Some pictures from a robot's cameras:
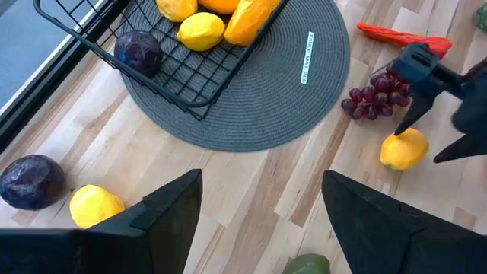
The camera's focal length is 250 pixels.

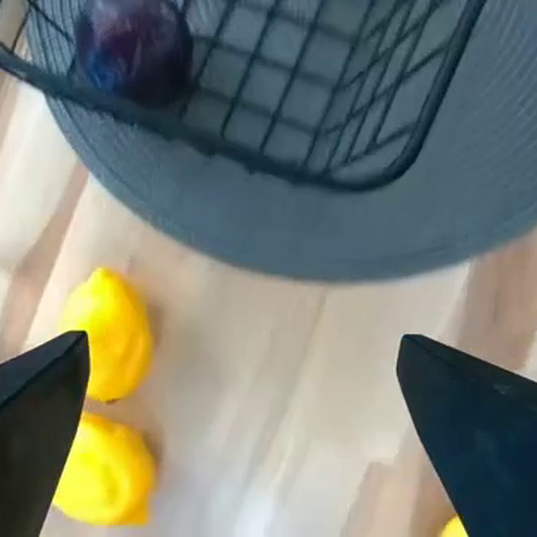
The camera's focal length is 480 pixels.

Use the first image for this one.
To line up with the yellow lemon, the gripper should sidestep left.
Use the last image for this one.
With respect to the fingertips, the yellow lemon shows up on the left side of the frame.
